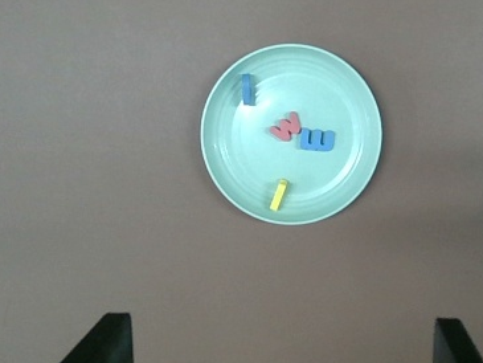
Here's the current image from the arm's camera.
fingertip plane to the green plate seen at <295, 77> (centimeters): 42.4
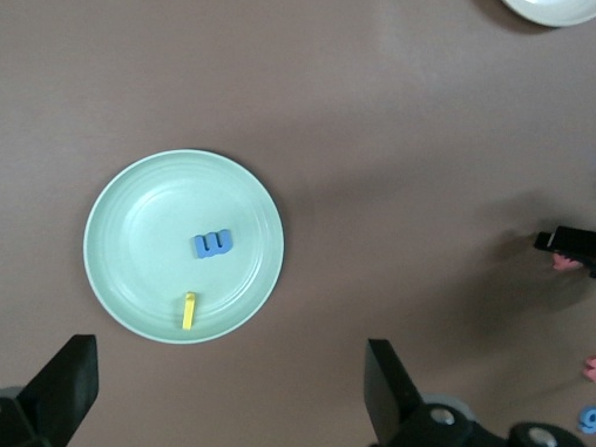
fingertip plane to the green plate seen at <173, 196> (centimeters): 30.9
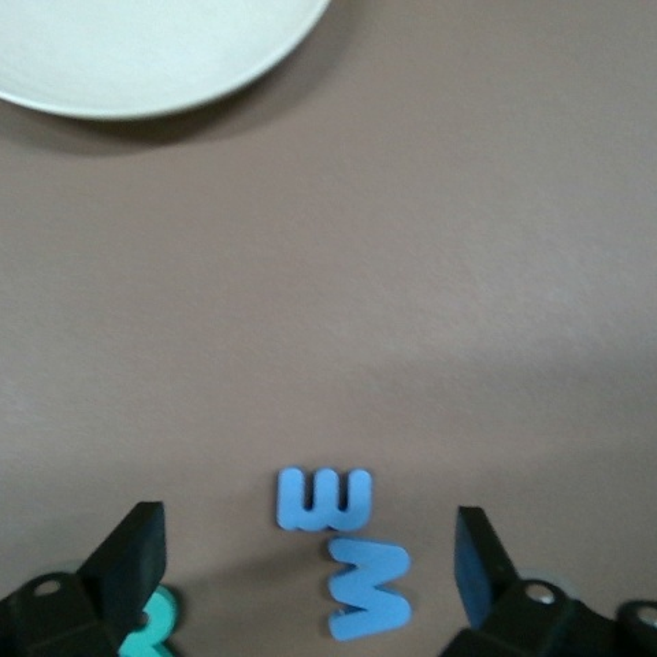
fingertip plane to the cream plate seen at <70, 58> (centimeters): 6.9
